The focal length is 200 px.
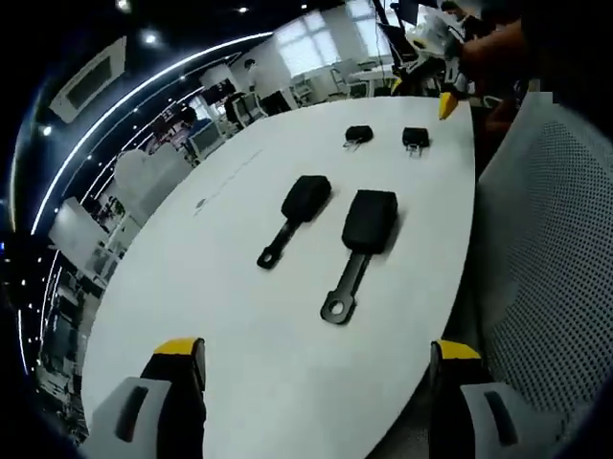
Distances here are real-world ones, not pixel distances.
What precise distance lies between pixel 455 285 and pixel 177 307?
1.206 ft

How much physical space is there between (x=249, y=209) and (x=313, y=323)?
223 mm

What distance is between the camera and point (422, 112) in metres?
0.348

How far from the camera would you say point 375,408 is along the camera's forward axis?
0.116 metres

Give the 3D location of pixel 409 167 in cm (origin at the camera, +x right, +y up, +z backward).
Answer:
(13.2, 10.8, -25.2)

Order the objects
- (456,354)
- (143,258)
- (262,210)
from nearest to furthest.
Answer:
(456,354), (262,210), (143,258)

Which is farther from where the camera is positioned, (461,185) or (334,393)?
(461,185)

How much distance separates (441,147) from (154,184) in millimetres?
1227

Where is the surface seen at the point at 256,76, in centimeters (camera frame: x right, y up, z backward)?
(-109.2, 305.3, -265.5)

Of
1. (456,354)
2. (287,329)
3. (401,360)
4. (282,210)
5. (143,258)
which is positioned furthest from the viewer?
(143,258)

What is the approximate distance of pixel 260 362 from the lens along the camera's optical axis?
0.564ft

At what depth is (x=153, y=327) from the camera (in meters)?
0.254

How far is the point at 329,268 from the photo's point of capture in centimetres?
20.8

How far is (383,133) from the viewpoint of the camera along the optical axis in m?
0.328

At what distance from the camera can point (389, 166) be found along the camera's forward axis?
0.267m

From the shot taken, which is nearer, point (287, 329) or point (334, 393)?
point (334, 393)

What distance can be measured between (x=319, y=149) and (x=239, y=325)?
0.330 meters

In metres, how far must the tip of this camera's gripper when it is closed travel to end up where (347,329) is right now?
0.058

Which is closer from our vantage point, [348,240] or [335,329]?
[335,329]

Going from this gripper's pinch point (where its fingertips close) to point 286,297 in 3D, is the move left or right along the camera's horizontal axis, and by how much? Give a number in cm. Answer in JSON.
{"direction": "left", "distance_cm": 3.4}

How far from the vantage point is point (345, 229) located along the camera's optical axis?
20.8 centimetres

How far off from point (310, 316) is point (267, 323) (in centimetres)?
4.8

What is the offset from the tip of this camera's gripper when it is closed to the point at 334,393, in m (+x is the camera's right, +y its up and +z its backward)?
(0.012, -0.066, -0.020)

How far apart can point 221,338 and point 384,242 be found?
212mm

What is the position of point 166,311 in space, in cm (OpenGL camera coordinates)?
(-25.5, -11.5, -26.3)

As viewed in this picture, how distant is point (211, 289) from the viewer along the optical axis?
252 mm

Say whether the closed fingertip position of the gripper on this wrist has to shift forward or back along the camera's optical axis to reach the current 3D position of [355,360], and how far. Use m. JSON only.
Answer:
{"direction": "forward", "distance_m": 0.031}
